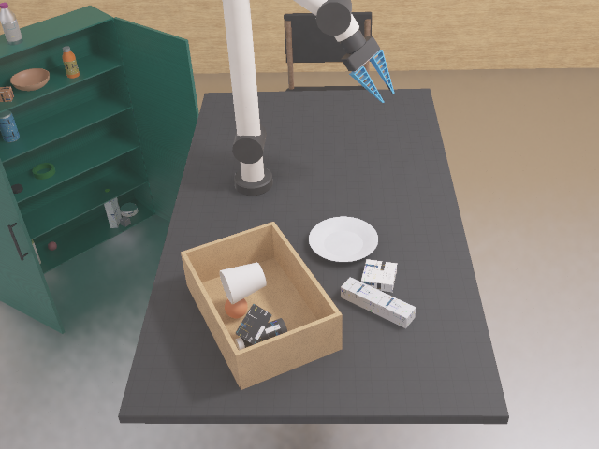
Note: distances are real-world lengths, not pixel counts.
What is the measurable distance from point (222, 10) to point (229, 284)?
10.429 ft

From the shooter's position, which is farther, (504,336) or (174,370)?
(504,336)

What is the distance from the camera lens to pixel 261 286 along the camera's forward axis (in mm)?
1699

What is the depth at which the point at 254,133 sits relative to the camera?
203.1 cm

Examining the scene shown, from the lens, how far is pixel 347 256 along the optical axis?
1905 millimetres

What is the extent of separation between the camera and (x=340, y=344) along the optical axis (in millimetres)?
1649

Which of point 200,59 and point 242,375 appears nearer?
point 242,375

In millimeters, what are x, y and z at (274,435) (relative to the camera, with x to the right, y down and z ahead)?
(-90, 763, 2522)

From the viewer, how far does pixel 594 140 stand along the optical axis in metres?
3.917

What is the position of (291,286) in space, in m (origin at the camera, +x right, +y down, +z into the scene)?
(-0.021, 0.163, 1.827)

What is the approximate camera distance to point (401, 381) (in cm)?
158.4

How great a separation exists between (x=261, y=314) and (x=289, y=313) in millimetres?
114

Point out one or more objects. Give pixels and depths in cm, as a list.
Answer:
- box (379, 275): 181.2 cm
- ball (236, 309): 171.1 cm

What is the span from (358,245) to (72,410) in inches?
55.02

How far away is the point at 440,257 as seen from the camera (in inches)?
74.67

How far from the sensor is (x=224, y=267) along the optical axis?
1.854 metres

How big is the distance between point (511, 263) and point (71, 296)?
78.24 inches

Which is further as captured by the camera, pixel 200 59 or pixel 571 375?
pixel 200 59
